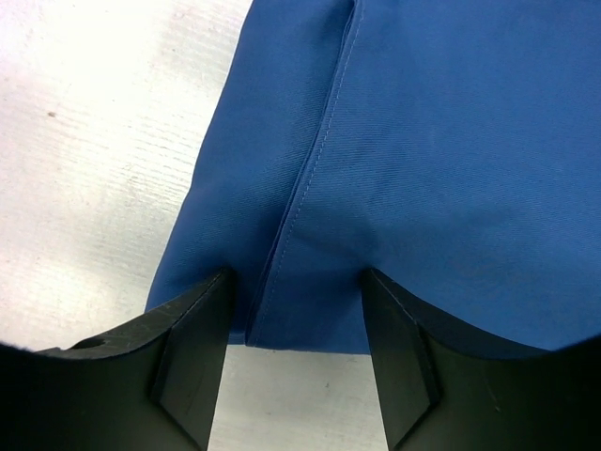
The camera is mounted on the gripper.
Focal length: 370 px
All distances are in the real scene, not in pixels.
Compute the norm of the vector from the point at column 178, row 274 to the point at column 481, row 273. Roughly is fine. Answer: Roughly 12 centimeters in a straight line.
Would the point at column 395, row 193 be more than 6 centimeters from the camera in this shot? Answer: yes
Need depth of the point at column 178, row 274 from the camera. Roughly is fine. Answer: Looks like 13 centimeters.
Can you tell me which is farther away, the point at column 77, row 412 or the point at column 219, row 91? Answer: The point at column 219, row 91 is deeper.
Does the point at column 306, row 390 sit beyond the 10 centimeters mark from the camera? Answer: yes
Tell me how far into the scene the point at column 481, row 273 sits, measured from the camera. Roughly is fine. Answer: It's about 15 centimeters away.
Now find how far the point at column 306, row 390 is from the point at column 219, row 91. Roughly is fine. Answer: Somewhere around 17 centimeters.
